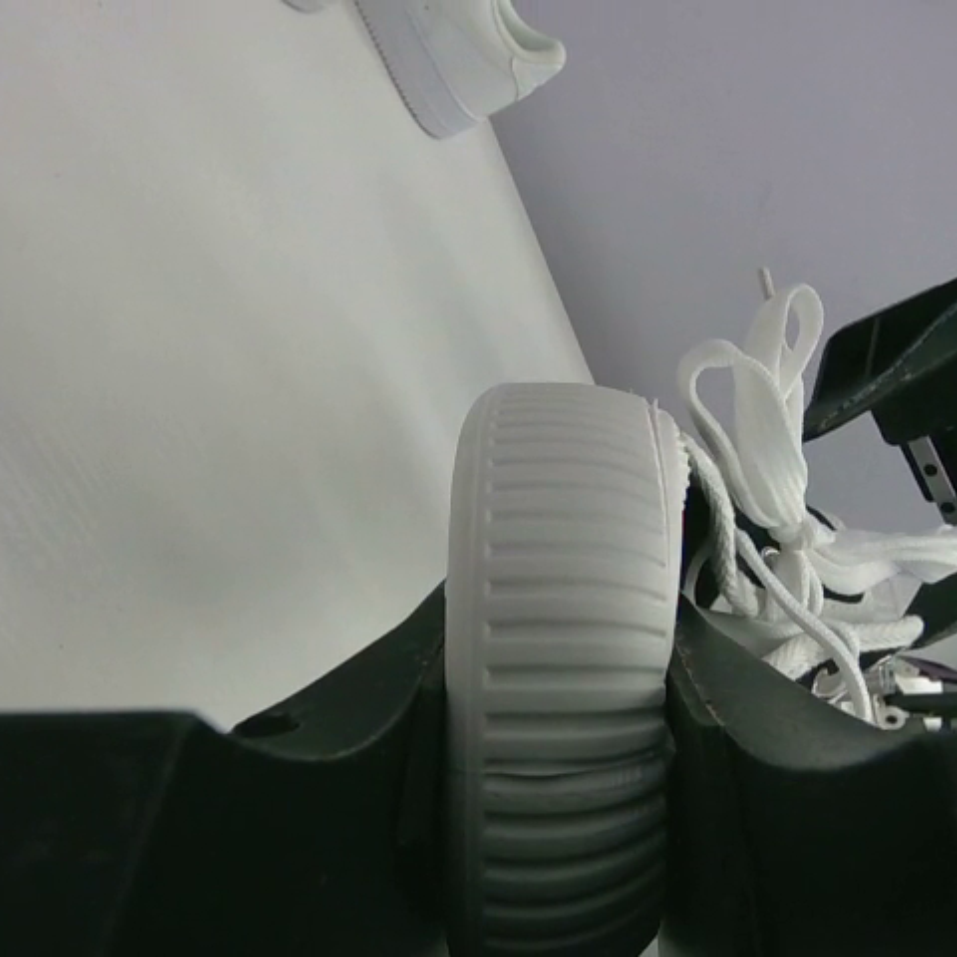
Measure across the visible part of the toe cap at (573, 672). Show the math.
Real span ≈ 2.6 cm
Edge pixels: (445, 665), (664, 677)
Span in the image = sqrt((664 - 445)^2 + (677 - 665)^2) = 219 px
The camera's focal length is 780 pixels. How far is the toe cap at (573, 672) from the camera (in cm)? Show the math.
Distance = focal length * real span / span in the image = 780 * 2.6 / 219 = 9.3 cm
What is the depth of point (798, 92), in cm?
70.6
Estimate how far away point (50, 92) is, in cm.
31.5
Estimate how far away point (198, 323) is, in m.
0.36
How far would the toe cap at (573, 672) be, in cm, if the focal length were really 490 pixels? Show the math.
Distance = focal length * real span / span in the image = 490 * 2.6 / 219 = 5.8 cm
